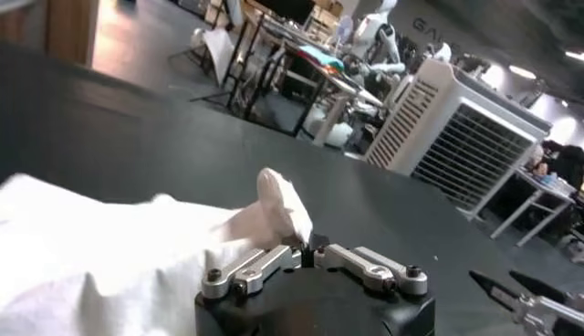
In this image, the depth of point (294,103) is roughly 151.9 inches.
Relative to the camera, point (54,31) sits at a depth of 36.5 inches.
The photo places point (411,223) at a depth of 25.1 inches.
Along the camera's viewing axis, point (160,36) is 141.0 inches out.
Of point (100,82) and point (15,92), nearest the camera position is point (15,92).
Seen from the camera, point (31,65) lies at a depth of 17.8 inches.
